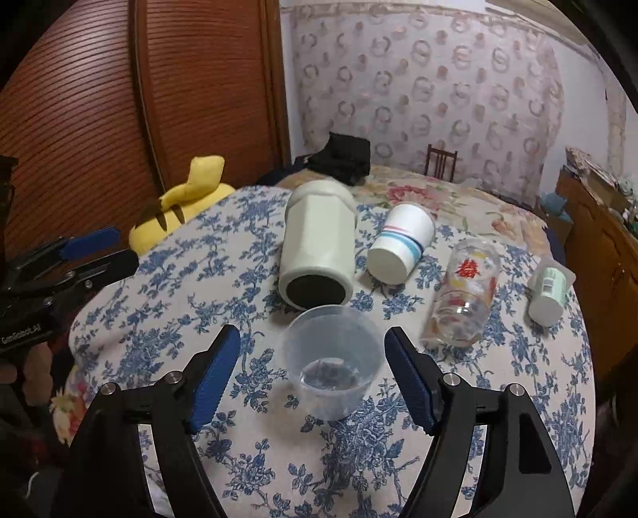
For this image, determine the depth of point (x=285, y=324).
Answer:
235 millimeters
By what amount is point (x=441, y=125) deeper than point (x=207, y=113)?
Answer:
698 millimeters
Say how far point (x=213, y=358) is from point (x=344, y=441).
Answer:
130 millimeters
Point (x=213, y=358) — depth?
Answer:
85 millimeters
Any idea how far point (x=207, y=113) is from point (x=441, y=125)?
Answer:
1654 millimeters
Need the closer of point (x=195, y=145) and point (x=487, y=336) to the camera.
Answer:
point (x=487, y=336)
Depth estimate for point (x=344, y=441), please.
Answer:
147 millimeters
